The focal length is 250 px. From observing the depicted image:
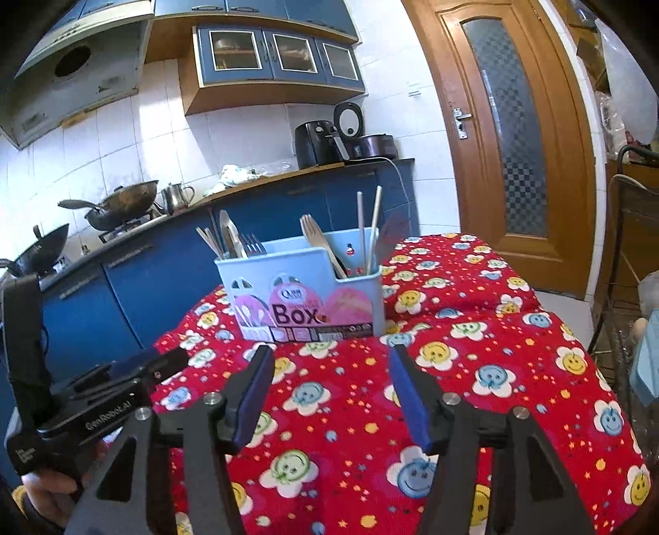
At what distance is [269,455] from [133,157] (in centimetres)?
131.4

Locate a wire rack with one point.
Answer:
(620, 353)

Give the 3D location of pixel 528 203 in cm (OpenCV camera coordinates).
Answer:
(105.3, -43.8, 98.2)

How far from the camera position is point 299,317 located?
276 mm

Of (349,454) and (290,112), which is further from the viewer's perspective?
(290,112)

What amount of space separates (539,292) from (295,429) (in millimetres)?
1535

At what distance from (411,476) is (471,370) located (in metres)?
0.11

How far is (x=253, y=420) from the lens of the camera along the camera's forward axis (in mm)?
79

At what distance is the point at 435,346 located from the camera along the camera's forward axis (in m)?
0.23

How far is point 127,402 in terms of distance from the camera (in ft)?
0.32

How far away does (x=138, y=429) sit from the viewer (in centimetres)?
5.1

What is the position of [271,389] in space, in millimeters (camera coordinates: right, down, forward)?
(-57, 99, 224)

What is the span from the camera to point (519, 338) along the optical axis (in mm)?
194

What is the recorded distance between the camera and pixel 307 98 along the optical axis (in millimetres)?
1266

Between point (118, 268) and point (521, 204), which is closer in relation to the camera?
point (118, 268)

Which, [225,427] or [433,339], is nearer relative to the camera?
[225,427]

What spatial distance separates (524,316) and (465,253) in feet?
0.71

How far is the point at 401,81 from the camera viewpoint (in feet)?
3.72
